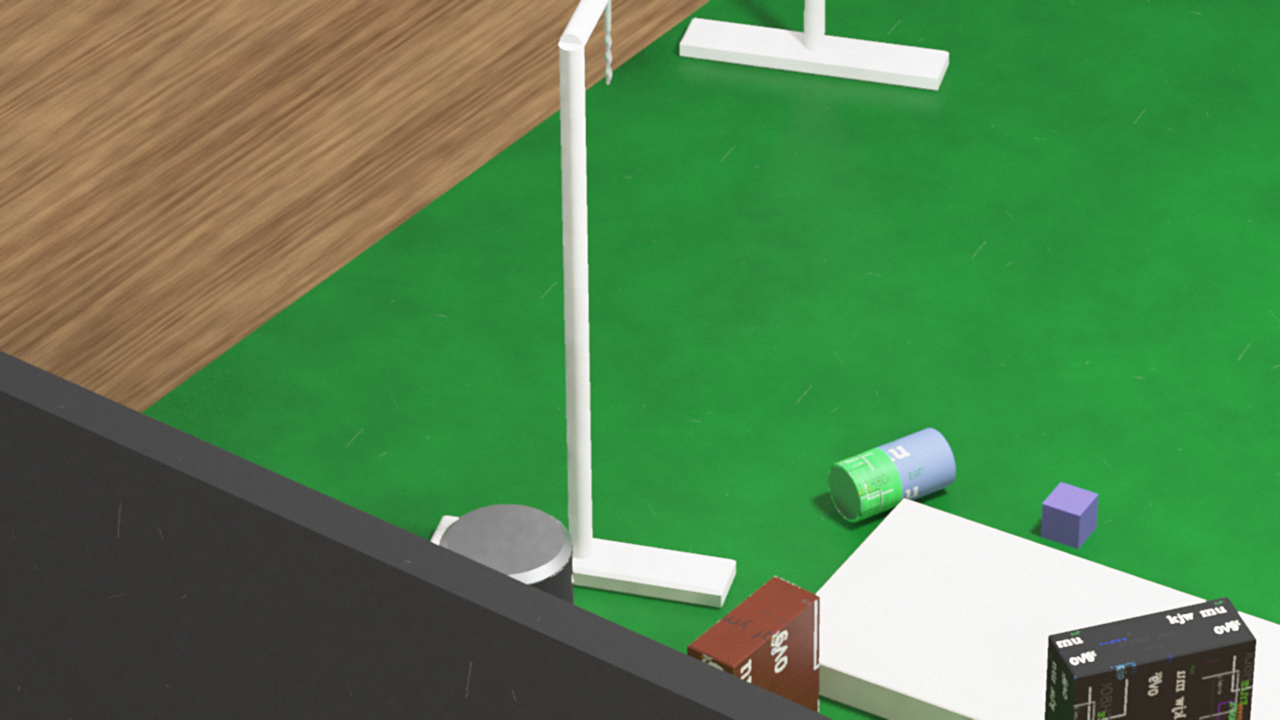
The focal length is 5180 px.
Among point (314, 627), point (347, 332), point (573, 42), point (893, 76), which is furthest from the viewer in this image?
point (893, 76)

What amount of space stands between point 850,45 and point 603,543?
52.0 centimetres

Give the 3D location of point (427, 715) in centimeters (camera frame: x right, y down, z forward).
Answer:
(-7.9, 13.2, 192.2)

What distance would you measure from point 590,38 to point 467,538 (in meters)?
1.833

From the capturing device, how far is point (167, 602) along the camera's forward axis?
6.517ft

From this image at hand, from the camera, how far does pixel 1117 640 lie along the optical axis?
93.00 inches

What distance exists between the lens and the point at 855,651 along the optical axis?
2.631 m

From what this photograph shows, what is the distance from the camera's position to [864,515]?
2745mm

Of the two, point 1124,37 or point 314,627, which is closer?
point 314,627

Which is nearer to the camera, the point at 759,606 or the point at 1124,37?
the point at 759,606

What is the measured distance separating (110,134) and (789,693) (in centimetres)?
176.1

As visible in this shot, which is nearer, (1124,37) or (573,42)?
(573,42)

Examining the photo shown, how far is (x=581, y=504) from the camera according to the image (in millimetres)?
2693

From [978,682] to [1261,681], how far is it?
143 millimetres

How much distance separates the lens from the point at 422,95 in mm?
4271

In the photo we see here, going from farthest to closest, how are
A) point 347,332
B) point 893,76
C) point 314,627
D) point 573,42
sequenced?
point 893,76 → point 347,332 → point 573,42 → point 314,627

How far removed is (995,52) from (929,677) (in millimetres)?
641

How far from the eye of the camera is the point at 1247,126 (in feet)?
10.093

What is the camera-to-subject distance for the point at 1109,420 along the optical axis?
2832mm

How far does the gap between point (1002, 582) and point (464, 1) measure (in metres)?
1.798

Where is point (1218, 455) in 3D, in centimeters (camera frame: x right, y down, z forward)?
(31.3, 5.2, 280.4)

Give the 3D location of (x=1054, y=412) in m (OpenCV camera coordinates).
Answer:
(0.227, 0.029, 2.838)

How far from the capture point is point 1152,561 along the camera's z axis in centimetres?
272.7
